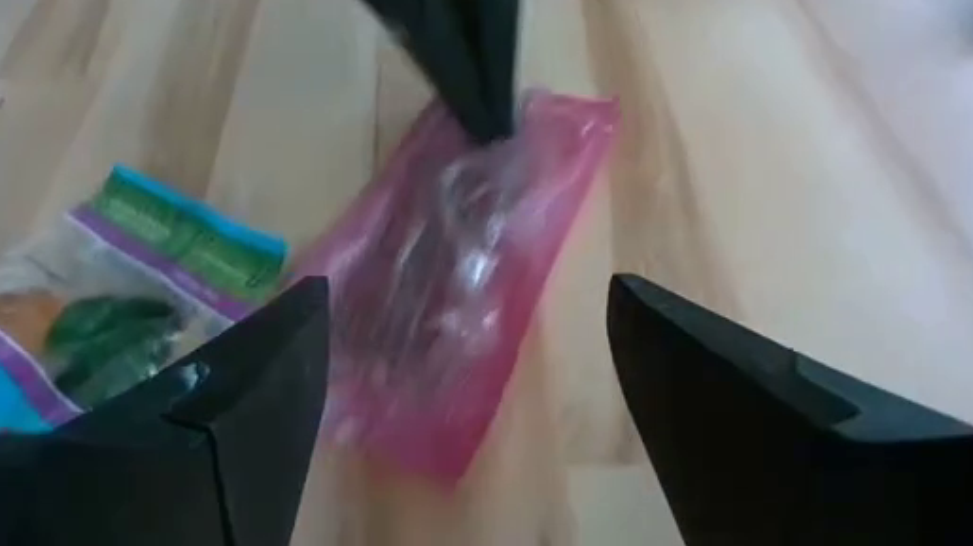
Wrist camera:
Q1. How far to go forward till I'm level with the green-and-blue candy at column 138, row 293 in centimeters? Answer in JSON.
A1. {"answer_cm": 3.0}

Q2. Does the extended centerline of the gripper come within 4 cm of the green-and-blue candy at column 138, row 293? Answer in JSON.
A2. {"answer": false}

